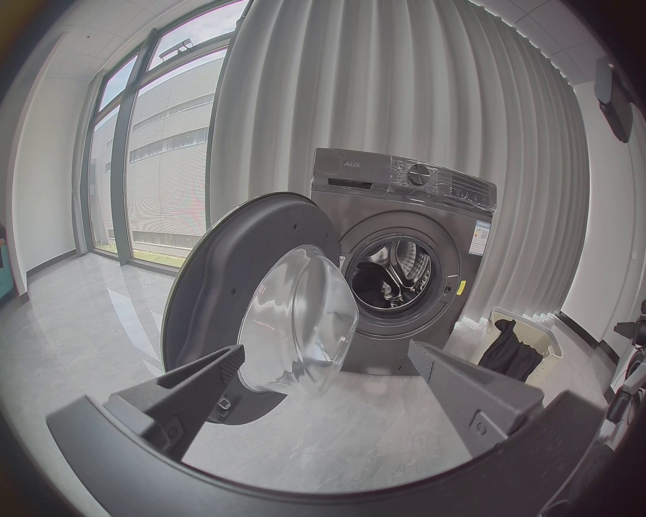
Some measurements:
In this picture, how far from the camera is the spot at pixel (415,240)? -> 48 cm
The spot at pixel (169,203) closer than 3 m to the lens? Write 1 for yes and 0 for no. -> 1
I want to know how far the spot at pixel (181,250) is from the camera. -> 135 cm
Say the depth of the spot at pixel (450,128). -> 64 cm
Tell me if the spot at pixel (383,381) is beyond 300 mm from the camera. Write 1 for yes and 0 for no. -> 1
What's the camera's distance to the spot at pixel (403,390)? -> 59 cm
